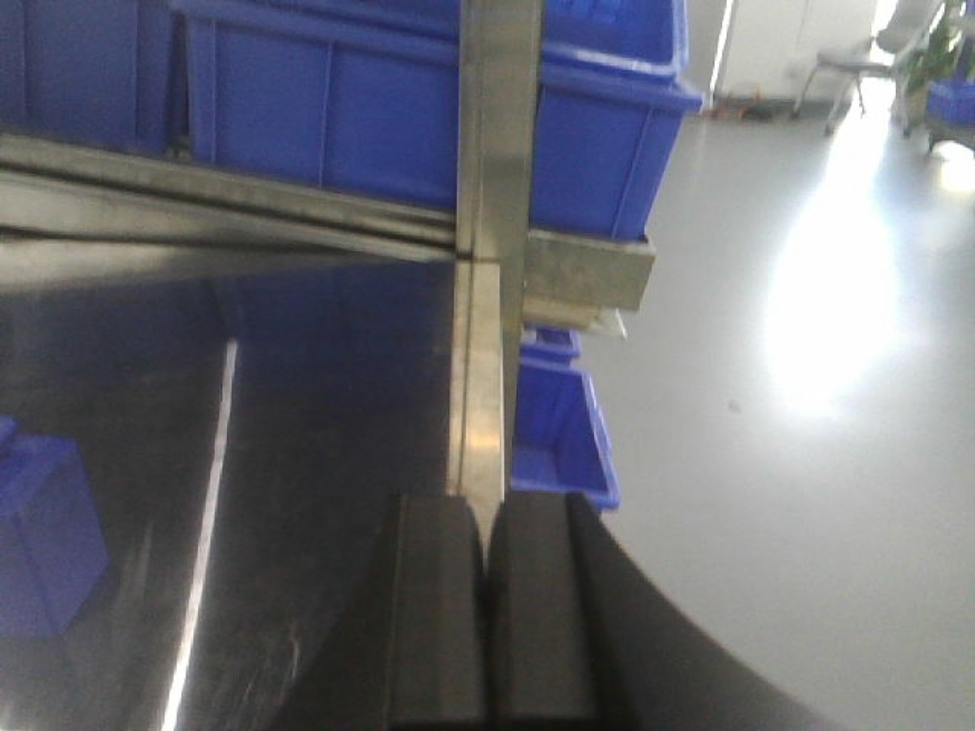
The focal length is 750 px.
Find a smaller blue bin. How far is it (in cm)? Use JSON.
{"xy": [52, 544], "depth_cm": 30.5}
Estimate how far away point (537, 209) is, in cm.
75.0
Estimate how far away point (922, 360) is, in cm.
231.6
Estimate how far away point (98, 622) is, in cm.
31.5
